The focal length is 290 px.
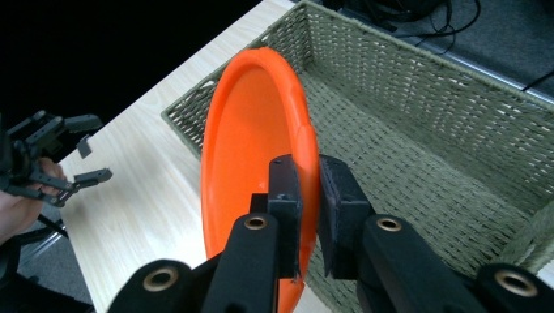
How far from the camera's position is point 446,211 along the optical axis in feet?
1.099

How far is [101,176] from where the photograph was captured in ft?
1.202

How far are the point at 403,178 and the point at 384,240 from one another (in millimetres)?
335

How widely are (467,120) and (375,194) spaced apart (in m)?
0.136

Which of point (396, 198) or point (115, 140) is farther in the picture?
point (115, 140)

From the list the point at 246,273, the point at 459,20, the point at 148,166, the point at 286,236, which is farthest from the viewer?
the point at 459,20

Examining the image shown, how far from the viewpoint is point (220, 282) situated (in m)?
0.053

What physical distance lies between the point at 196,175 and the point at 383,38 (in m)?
0.332

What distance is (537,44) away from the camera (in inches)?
50.28

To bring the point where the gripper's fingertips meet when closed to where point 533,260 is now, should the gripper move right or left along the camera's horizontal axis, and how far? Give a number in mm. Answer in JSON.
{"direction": "right", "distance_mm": 180}

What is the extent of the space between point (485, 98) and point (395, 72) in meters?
0.107

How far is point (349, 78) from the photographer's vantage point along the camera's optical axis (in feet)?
1.483

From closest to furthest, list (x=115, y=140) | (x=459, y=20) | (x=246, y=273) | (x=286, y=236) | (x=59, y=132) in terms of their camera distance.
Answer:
(x=246, y=273), (x=286, y=236), (x=59, y=132), (x=115, y=140), (x=459, y=20)

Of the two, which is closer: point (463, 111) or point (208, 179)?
point (208, 179)

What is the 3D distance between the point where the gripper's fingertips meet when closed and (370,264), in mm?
50

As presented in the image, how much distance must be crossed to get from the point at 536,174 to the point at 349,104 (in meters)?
0.237

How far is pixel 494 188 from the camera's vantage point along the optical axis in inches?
13.11

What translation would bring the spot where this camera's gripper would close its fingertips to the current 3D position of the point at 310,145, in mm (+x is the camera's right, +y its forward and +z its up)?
(2, -20, 10)

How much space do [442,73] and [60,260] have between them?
162.8 cm

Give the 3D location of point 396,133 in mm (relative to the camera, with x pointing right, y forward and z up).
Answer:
(168, 397, 32)

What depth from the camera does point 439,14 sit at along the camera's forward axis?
149.1 centimetres

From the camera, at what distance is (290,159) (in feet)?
0.324

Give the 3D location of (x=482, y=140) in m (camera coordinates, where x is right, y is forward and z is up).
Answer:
(0.239, 0.327, 0.019)

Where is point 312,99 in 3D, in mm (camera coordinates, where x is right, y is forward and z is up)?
(59, 462, 92)

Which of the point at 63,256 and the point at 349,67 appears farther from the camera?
the point at 63,256

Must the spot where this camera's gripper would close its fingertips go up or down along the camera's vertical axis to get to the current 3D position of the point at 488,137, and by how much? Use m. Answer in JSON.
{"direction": "up", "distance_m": 0.028}

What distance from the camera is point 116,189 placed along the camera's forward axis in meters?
0.492
